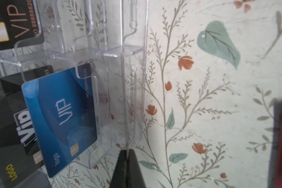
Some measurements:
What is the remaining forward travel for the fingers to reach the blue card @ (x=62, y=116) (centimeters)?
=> 2.7 centimeters.
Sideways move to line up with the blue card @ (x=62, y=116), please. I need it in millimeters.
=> Left: 51 millimeters.
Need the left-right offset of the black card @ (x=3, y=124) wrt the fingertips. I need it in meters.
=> Left: 0.083 meters.
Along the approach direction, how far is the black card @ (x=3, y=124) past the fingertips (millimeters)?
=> 11 millimeters.
